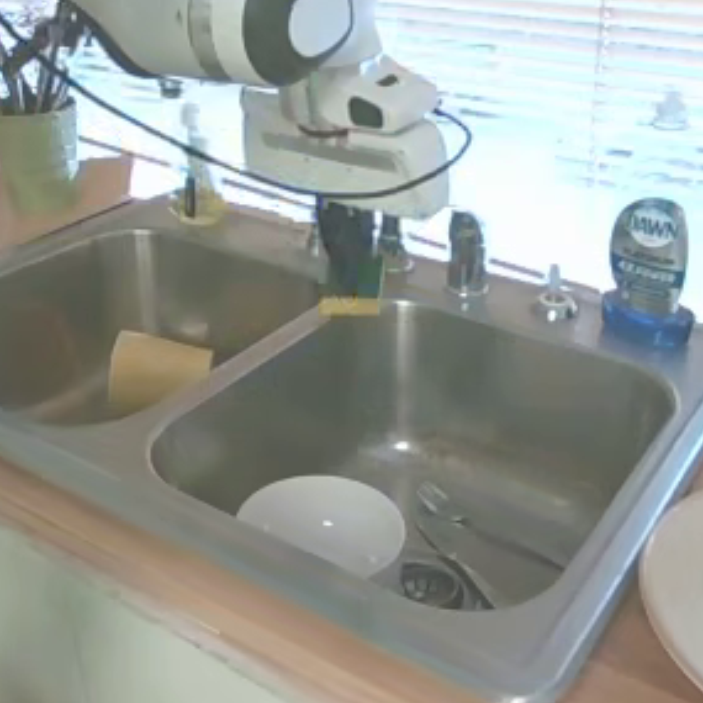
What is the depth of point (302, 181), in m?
0.830
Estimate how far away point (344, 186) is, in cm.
80.1
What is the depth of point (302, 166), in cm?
82.2
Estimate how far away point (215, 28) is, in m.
0.642
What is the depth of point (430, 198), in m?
0.756
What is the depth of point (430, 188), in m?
0.754
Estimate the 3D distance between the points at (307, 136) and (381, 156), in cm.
6.5
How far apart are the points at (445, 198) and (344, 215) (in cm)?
9.9
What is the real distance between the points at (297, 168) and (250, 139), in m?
0.055
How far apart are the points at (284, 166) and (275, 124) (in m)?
0.038
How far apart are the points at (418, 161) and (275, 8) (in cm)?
16.9
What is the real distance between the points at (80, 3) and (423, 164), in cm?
27.2
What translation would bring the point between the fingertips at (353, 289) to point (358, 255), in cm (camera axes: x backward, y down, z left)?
3.5, -3.0, -0.4
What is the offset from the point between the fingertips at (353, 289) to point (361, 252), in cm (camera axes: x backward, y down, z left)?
3.3, -3.2, -0.7
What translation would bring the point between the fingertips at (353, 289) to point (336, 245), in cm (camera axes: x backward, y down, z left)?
2.8, -3.9, 1.5
